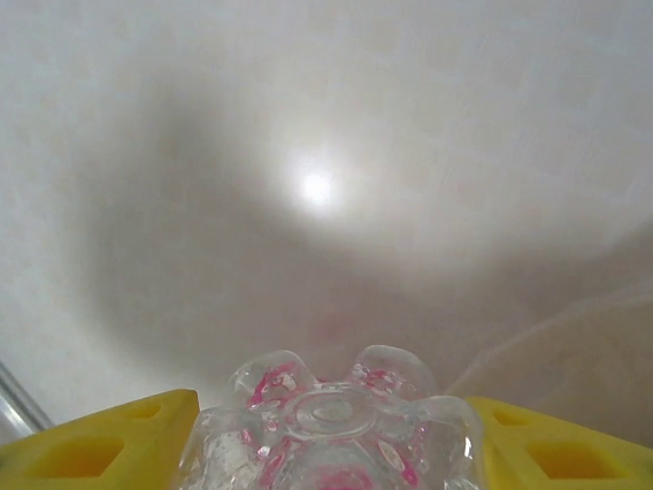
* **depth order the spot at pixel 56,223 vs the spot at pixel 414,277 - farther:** spot at pixel 56,223
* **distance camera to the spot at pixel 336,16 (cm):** 34
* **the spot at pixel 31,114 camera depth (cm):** 48
